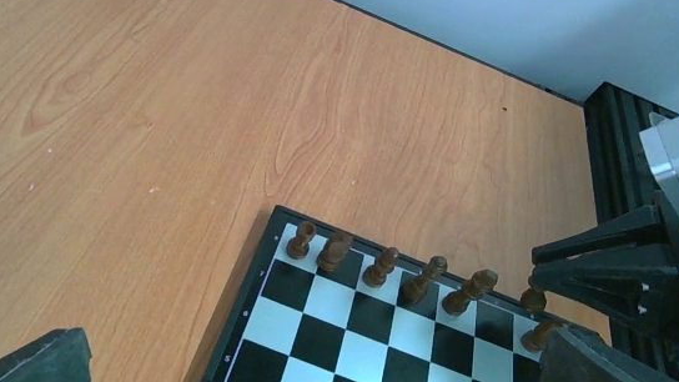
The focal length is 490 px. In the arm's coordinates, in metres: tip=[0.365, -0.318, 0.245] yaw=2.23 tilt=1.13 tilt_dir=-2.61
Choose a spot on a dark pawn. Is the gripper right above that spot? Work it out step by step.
Dark pawn: at (373, 276)
Going straight down, the gripper lands: below the image
Error right in the image ≈ 0.098 m
Error up in the image ≈ 0.138 m
Image right, in the arm's axes = (cos(yaw), sin(yaw)) = (cos(2.23), sin(2.23)) = (-0.612, 0.790)
Image up, in the arm's axes = (-sin(yaw), cos(yaw)) = (-0.790, -0.612)
Move = error right × image right + error up × image up = 0.098 × (-0.612, 0.790) + 0.138 × (-0.790, -0.612) = (-0.169, -0.007) m
Target = tip + move = (0.365, -0.318) + (-0.169, -0.007) = (0.196, -0.325) m
Length of the move = √((-0.169)² + (-0.007)²) = 0.169 m
Lined up (within 0.02 m)? 0.169 ≥ 0.02, so no
